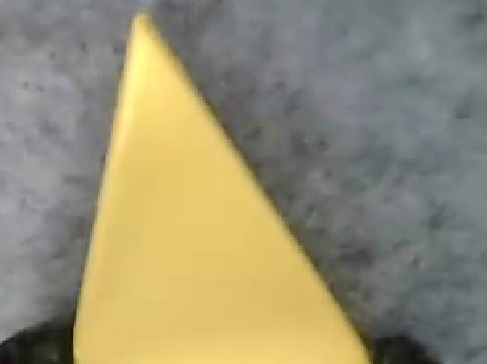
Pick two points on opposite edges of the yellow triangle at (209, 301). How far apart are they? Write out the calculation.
Actual span ≈ 4.2 cm
Endpoints: (84, 279), (352, 328)
Span in the image = √((352 - 84)² + (328 - 279)²) = 272 px
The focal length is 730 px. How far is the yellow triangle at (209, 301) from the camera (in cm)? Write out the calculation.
Depth = focal length × actual span / span in the image = 730 × 4.2 / 272 = 11.3 cm
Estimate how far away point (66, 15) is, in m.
0.092
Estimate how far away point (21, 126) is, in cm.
10.0
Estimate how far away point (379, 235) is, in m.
0.106
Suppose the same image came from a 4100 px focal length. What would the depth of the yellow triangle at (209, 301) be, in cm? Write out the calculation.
Depth = focal length × actual span / span in the image = 4100 × 4.2 / 272 = 63.3 cm
